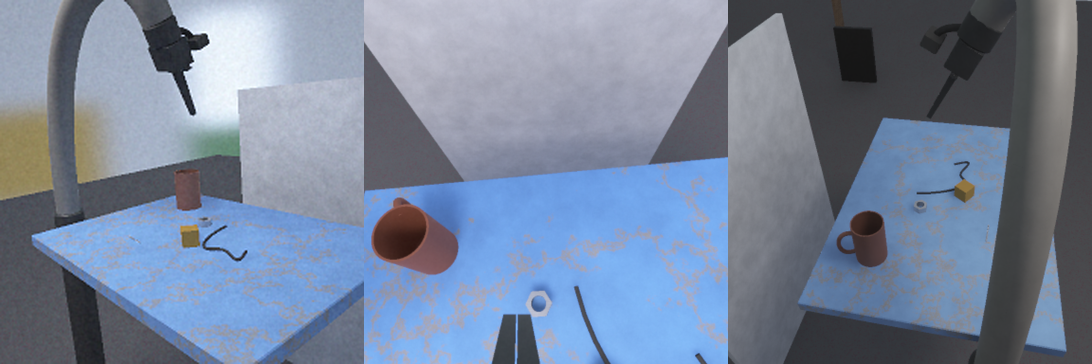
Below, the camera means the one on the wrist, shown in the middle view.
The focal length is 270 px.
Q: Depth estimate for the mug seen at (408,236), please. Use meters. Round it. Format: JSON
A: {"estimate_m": 0.41}
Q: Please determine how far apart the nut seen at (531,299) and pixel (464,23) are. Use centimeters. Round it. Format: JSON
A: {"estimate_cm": 52}
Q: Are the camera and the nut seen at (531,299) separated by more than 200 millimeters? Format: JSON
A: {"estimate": true}
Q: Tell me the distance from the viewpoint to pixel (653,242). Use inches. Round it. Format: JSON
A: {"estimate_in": 17}
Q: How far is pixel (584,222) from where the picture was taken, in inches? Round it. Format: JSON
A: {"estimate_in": 17}
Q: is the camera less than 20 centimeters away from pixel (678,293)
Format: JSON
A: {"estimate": false}
